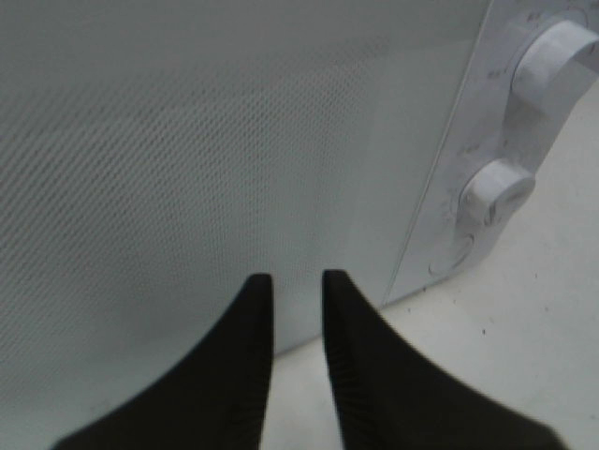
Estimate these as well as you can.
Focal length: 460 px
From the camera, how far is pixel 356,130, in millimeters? 187 millimeters
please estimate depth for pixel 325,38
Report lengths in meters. 0.151 meters
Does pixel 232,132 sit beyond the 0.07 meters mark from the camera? yes
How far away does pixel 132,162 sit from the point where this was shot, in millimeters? 144 millimeters
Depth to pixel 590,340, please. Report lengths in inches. 12.5 inches
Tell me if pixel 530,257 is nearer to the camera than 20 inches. yes
